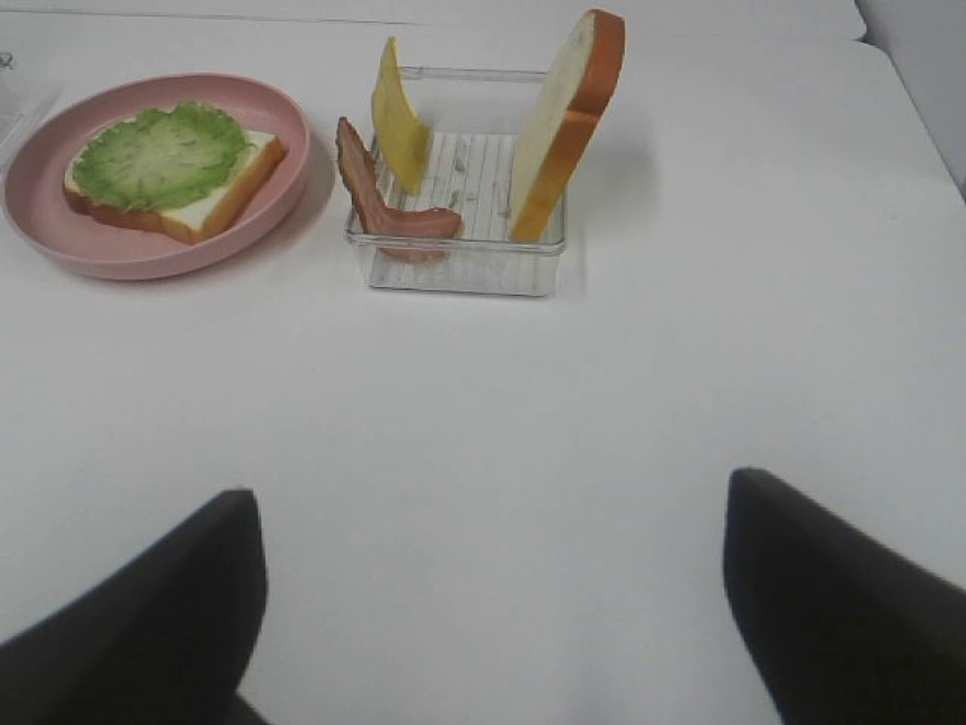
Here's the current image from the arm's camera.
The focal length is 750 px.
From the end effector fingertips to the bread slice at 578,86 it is 35.1 centimeters.
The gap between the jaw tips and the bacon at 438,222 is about 39.4 centimeters.
